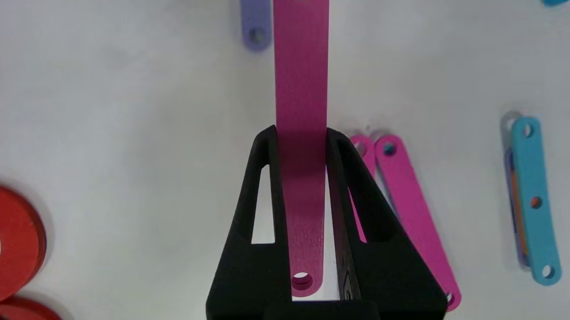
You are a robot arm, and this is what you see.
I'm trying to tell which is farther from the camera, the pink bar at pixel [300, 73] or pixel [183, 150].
Pixel [183, 150]
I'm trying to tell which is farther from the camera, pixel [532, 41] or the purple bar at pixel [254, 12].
Pixel [532, 41]
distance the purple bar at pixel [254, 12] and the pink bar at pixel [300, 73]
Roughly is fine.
0.10 m
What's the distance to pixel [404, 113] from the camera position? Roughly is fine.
0.22 m
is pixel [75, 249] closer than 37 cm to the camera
Yes
